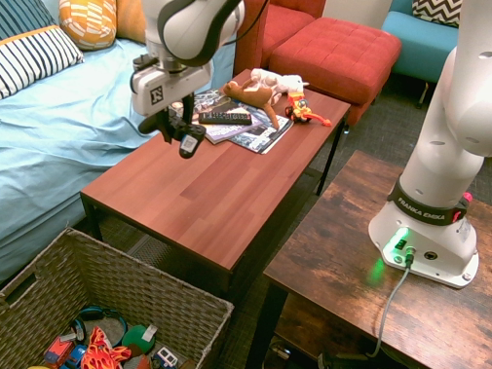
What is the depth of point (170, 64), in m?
0.706
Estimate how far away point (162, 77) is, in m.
0.721
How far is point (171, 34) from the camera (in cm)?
56.9
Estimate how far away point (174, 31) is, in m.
0.565
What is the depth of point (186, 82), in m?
0.781
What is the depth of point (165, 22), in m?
0.569
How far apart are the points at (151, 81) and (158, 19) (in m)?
0.103
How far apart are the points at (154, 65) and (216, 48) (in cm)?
17.7
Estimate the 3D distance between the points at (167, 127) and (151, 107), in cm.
7.9
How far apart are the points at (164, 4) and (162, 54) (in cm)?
8.4
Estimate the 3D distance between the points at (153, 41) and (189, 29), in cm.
15.3
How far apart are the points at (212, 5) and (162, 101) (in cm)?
25.2
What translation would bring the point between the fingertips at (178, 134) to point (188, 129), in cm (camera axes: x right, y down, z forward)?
2.2, -1.4, 0.5
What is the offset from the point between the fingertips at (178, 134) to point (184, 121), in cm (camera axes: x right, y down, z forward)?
1.4, -3.0, -0.2
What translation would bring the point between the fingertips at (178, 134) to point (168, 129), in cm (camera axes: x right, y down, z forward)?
-1.6, 0.2, -5.4
